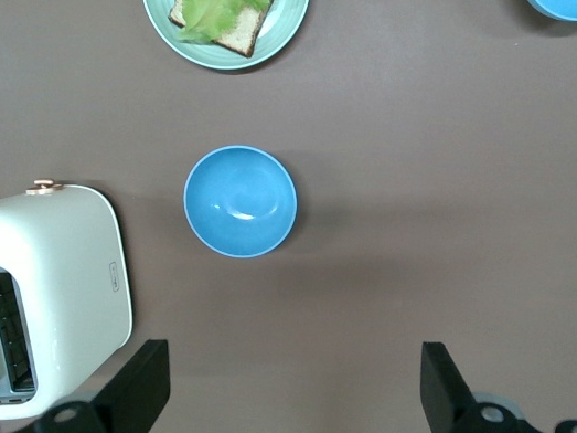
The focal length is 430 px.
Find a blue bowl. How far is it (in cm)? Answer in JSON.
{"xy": [238, 190], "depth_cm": 54.3}
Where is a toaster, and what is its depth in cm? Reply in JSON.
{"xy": [47, 273], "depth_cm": 42.0}
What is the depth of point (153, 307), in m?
0.59
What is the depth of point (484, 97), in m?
0.52
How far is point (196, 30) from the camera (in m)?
0.50
